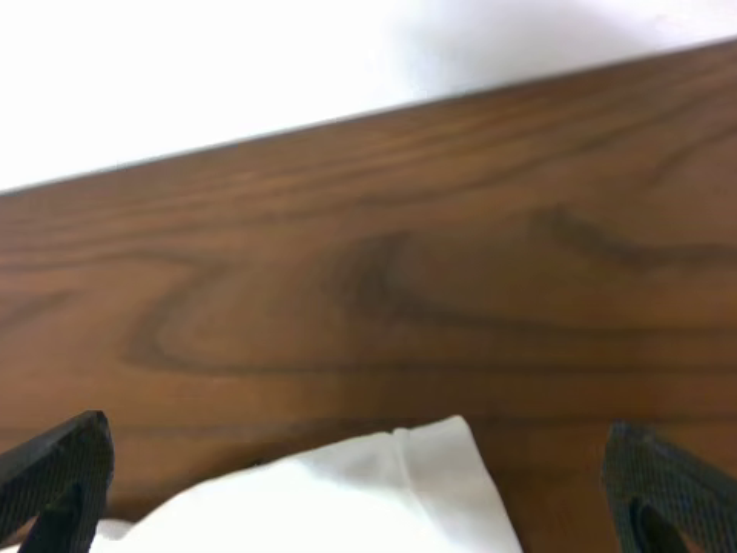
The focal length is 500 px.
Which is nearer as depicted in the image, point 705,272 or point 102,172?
point 705,272

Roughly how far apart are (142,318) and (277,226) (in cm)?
6.7

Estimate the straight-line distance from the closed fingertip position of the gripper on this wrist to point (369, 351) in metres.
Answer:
0.085

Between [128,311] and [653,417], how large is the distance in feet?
0.644

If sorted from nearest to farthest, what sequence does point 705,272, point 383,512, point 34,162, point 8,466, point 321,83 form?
point 8,466 < point 383,512 < point 705,272 < point 321,83 < point 34,162

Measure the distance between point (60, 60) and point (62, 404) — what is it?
0.429 feet

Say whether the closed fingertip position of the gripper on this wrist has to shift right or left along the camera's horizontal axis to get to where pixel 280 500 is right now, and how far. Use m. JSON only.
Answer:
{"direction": "left", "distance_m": 0.025}

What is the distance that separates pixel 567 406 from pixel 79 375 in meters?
0.183

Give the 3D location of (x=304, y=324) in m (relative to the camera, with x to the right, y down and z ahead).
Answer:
(-0.024, 0.018, 0.188)

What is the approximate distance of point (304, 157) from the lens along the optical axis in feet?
0.717

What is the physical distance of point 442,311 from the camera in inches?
7.10

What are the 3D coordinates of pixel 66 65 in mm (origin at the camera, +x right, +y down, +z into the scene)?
(-112, -78, 180)

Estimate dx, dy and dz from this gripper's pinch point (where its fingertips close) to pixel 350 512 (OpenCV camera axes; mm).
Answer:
(-3, 37, 56)

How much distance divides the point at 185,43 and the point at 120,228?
0.090 m

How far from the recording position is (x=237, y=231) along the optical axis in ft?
0.689

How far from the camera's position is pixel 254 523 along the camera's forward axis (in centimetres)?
15.5

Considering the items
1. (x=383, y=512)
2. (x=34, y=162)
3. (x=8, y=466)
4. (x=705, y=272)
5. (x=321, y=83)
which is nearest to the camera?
(x=8, y=466)

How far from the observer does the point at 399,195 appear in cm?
20.2

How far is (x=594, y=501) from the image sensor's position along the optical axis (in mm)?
149

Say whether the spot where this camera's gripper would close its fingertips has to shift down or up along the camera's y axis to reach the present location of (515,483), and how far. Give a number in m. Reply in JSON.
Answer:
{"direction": "down", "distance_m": 0.029}

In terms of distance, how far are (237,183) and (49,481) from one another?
0.530 feet

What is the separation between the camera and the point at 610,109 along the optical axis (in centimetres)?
20.0

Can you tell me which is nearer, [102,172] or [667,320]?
[667,320]

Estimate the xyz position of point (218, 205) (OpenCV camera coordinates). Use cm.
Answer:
(-6.6, -3.1, 21.7)

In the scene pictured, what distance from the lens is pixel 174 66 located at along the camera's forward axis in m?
0.185

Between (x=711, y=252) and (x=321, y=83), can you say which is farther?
(x=321, y=83)

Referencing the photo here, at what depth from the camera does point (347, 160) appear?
21.4cm
